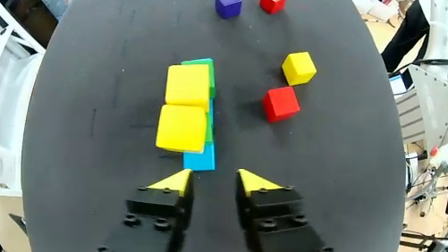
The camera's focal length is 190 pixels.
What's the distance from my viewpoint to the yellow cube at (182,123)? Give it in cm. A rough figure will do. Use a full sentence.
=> From the viewpoint of this photo, the yellow cube at (182,123) is 13 cm away.
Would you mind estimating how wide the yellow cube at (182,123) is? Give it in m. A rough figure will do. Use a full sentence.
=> Side to side, the width of the yellow cube at (182,123) is about 0.04 m.
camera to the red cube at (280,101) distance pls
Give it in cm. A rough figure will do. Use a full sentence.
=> The red cube at (280,101) appears at a camera distance of 20 cm.
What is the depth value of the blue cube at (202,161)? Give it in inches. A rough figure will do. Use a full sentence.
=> The blue cube at (202,161) sits 7 in from the camera.
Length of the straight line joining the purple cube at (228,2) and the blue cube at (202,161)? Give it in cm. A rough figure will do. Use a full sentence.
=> In the real scene, the purple cube at (228,2) and the blue cube at (202,161) are separated by 22 cm, point to point.
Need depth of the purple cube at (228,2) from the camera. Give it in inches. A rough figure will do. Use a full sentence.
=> The camera sees the purple cube at (228,2) at a depth of 10 in.
